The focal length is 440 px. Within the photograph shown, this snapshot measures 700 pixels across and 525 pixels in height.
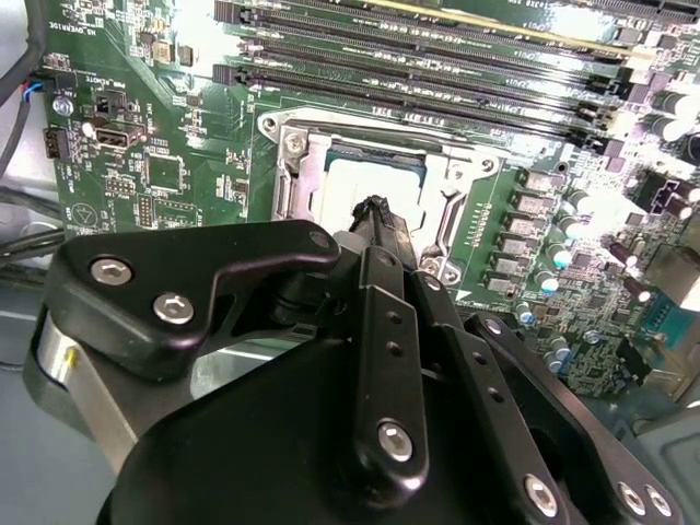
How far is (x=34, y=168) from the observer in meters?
0.214

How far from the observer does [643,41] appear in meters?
0.162

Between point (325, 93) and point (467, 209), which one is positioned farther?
point (467, 209)

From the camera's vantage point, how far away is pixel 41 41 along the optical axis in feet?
0.524

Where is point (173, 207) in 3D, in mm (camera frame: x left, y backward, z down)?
(83, -204, -24)

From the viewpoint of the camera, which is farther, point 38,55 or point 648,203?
point 648,203

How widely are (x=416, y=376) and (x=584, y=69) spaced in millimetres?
149

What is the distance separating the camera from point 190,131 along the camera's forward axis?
187 millimetres

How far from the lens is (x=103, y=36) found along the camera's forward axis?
0.559 ft

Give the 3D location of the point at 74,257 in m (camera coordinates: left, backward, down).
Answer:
(0.047, -0.073, 0.000)

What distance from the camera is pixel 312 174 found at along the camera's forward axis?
0.186 metres

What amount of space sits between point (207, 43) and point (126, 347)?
14.3 centimetres

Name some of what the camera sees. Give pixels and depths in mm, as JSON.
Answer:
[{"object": "cpu", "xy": [368, 177], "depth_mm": 184}]

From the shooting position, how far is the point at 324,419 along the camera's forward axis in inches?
2.84

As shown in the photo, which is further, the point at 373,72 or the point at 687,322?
the point at 687,322

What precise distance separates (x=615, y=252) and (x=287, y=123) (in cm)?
16.1

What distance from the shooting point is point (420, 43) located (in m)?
0.163

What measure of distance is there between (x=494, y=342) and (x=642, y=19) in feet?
0.447
